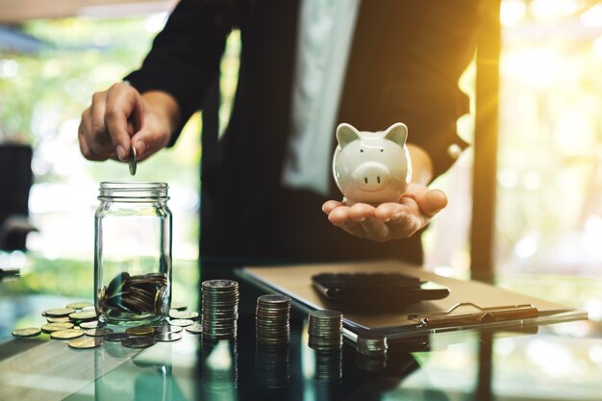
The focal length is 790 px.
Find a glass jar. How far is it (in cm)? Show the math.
Location: (133, 253)
Opposite edges: (131, 324), (134, 183)
Apparent size = sqrt((134 - 131)^2 + (324 - 183)^2) = 141 px
Real size: about 11.6 cm
Distance = focal length * real size / apparent size = 790 * 11.6 / 141 = 65.0 cm
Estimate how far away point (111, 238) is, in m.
0.663
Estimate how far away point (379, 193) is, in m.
0.598
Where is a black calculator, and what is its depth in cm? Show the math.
Location: (376, 288)
Opposite edges: (313, 287), (448, 292)
Apparent size = sqrt((448 - 313)^2 + (292 - 287)^2) = 135 px
Real size: about 10.6 cm
Distance = focal length * real size / apparent size = 790 * 10.6 / 135 = 62.0 cm
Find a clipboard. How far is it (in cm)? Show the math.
Location: (415, 315)
Opposite edges: (237, 272), (586, 318)
Apparent size = sqrt((586 - 237)^2 + (318 - 272)^2) = 352 px
Real size: about 27.9 cm
Distance = focal length * real size / apparent size = 790 * 27.9 / 352 = 62.6 cm
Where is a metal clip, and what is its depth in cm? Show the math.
Location: (476, 315)
Opposite edges: (408, 318), (539, 311)
Apparent size = sqrt((539 - 408)^2 + (318 - 311)^2) = 131 px
Real size: about 10.1 cm
Distance = focal length * real size / apparent size = 790 * 10.1 / 131 = 60.9 cm
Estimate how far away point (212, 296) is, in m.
0.579
